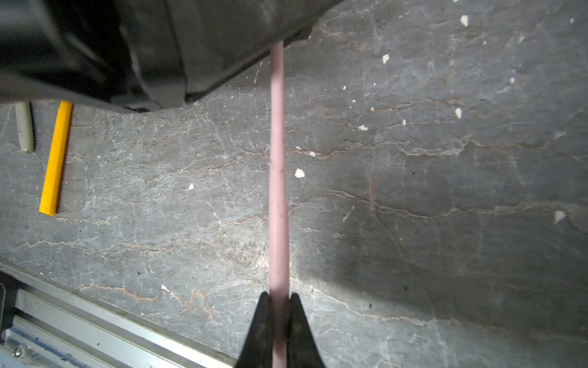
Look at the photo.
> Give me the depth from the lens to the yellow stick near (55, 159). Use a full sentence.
From where the picture was taken, the yellow stick near (55, 159) is about 8.5 inches away.
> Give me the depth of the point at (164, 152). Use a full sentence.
From where the picture was taken, the point at (164, 152) is about 7.6 inches away.
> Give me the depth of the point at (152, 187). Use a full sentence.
From where the picture was taken, the point at (152, 187) is about 7.7 inches away.
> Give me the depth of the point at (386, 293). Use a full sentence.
From where the picture was taken, the point at (386, 293) is about 5.7 inches away.
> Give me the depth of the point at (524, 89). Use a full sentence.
From where the picture was taken, the point at (524, 89) is about 5.0 inches away.
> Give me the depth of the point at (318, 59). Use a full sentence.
From where the picture was taken, the point at (318, 59) is about 6.3 inches away.
